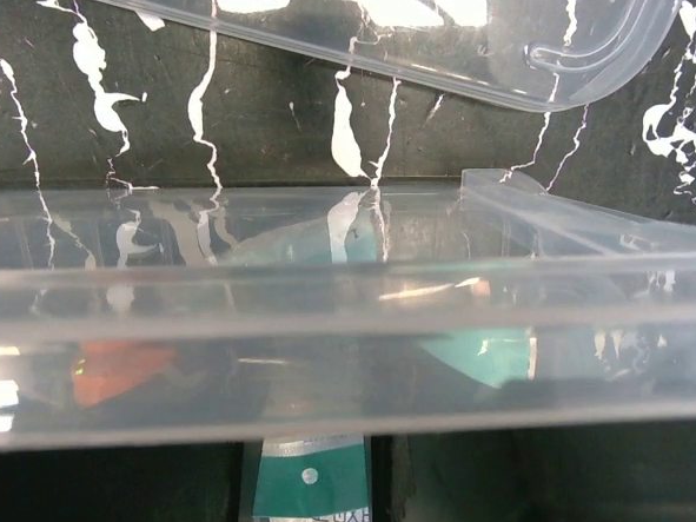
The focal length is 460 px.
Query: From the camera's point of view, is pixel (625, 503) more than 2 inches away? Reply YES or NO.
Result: NO
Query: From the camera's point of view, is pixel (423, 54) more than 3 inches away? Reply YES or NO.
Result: YES
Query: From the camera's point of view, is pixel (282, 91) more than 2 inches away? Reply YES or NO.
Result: YES
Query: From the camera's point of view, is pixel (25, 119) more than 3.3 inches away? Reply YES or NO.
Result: YES
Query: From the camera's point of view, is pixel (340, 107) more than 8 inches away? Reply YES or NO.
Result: NO
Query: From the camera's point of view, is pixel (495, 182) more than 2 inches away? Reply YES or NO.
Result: YES
